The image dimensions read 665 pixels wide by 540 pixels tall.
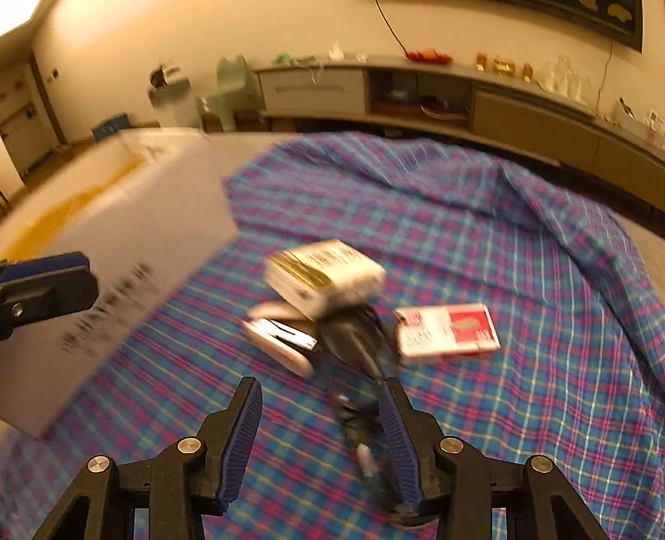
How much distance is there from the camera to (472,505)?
0.161ft

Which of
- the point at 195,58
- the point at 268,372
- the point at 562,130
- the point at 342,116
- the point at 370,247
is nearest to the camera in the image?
the point at 268,372

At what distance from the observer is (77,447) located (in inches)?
6.35

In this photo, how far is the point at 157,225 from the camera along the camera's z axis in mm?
231

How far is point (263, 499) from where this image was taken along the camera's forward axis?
5.75 inches

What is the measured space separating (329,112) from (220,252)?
1394 mm

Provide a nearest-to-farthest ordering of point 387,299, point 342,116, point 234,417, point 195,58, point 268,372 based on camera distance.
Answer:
point 234,417, point 268,372, point 387,299, point 342,116, point 195,58

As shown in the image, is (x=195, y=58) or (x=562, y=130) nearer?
(x=562, y=130)

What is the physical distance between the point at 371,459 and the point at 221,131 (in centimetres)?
223.1

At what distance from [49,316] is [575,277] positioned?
0.353 m

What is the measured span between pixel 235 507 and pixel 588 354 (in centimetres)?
27.5

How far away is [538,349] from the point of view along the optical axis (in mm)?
198

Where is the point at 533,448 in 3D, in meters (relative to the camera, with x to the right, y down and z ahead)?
(0.130, 0.108, 0.147)

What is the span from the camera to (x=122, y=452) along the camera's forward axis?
16.3 cm

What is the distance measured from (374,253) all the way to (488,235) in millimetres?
120

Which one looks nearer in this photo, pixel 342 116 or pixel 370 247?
pixel 370 247

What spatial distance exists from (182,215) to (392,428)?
0.786ft

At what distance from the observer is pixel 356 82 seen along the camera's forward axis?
4.211 feet

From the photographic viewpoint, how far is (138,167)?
1.196ft

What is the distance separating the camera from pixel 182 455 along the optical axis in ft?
0.211

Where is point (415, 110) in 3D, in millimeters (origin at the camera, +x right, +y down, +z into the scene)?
(390, -753, 1310)

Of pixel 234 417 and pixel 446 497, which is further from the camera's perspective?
pixel 234 417

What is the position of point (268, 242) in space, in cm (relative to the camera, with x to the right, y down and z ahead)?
(-6.3, -2.8, 30.9)
